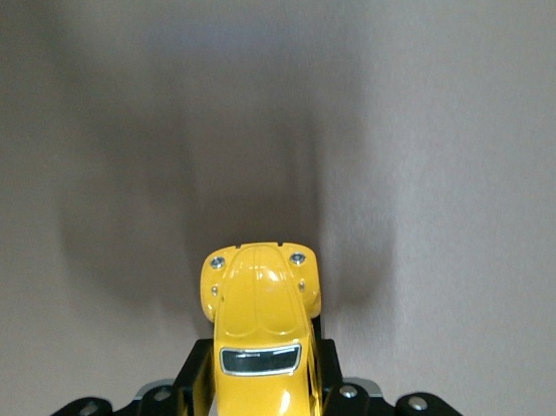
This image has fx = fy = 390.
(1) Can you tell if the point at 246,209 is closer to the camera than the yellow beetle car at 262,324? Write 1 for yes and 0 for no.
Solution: 0
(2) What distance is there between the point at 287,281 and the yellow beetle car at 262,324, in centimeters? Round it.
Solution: ~2 centimeters
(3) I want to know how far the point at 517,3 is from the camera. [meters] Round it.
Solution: ~0.14 meters
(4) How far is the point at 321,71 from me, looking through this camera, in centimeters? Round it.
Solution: ~15 centimeters
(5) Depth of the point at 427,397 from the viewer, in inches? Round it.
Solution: ~4 inches
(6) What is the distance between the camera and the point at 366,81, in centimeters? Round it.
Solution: ~15 centimeters
